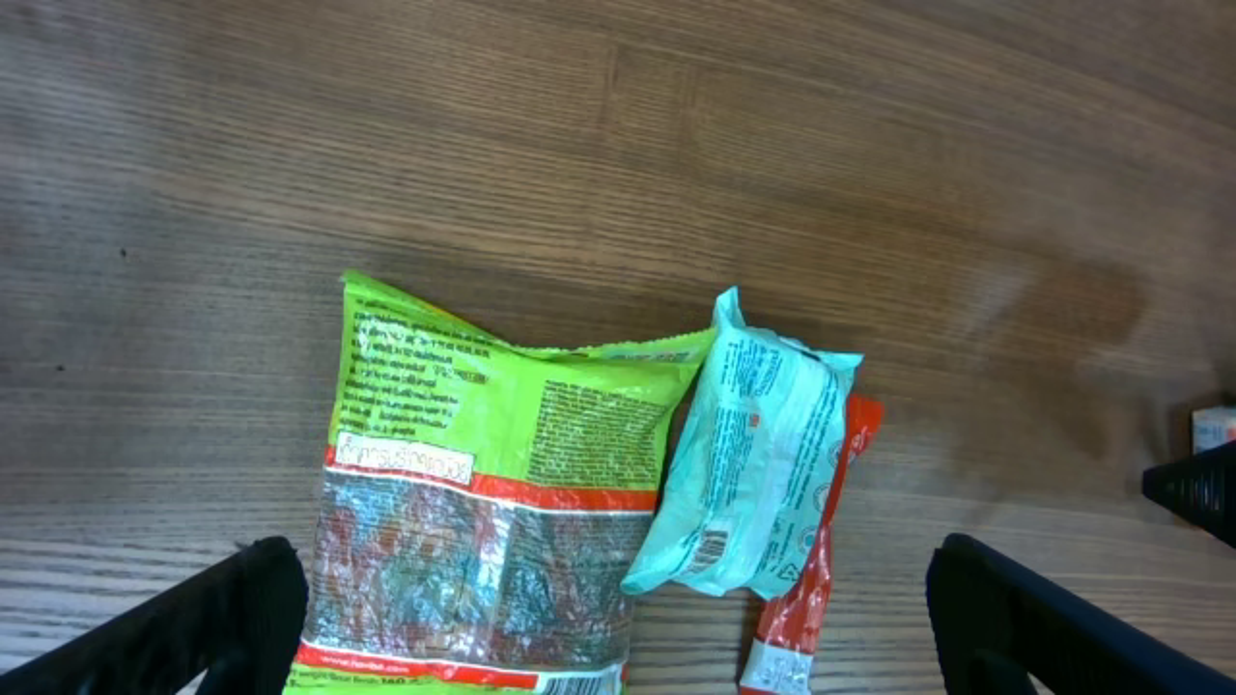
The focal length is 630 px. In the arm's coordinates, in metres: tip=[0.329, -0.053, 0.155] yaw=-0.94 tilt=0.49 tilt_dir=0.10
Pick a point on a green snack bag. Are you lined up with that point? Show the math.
Green snack bag: at (495, 444)
Spot straight below the gripper: (516, 427)
Gap right in the image: about -0.008 m
Gap up in the image: about -0.007 m
Image right, in the arm's axes = (cos(yaw), sin(yaw)) = (cos(-0.94), sin(-0.94)) = (0.590, -0.808)
Image up, in the arm's axes = (-sin(yaw), cos(yaw)) = (0.808, 0.590)
Move = gap right * image right + gap up * image up = -0.008 * (0.590, -0.808) + (-0.007) * (0.808, 0.590) = (-0.010, 0.002) m
New position = tip + move = (0.329, -0.053) + (-0.010, 0.002) = (0.319, -0.051) m
Length of the move = sqrt((-0.010)^2 + 0.002^2) = 0.010 m
Lined up (within 0.02 m)? 0.010 < 0.02, so yes
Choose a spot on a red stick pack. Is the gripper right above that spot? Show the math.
Red stick pack: at (792, 618)
Spot straight below the gripper: (516, 427)
Gap right in the image: about 0.127 m
Gap up in the image: about -0.094 m
Image right, in the arm's axes = (cos(yaw), sin(yaw)) = (cos(-0.94), sin(-0.94)) = (0.590, -0.808)
Image up, in the arm's axes = (-sin(yaw), cos(yaw)) = (0.808, 0.590)
Move = gap right * image right + gap up * image up = 0.127 * (0.590, -0.808) + (-0.094) * (0.808, 0.590) = (-0.001, -0.158) m
New position = tip + move = (0.329, -0.053) + (-0.001, -0.158) = (0.328, -0.211) m
Length of the move = sqrt((-0.001)^2 + (-0.158)^2) = 0.158 m
Lined up (within 0.02 m)? 0.158 >= 0.02, so no
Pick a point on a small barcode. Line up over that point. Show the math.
Small barcode: at (709, 549)
Spot straight below the gripper: (516, 427)
Gap right in the image: about 0.075 m
Gap up in the image: about -0.050 m
Image right, in the arm's axes = (cos(yaw), sin(yaw)) = (cos(-0.94), sin(-0.94)) = (0.590, -0.808)
Image up, in the arm's axes = (-sin(yaw), cos(yaw)) = (0.808, 0.590)
Move = gap right * image right + gap up * image up = 0.075 * (0.590, -0.808) + (-0.050) * (0.808, 0.590) = (0.004, -0.090) m
New position = tip + move = (0.329, -0.053) + (0.004, -0.090) = (0.333, -0.143) m
Length of the move = sqrt(0.004^2 + (-0.090)^2) = 0.090 m
Lined up before moving (within 0.02 m)? 0.090 >= 0.02, so no
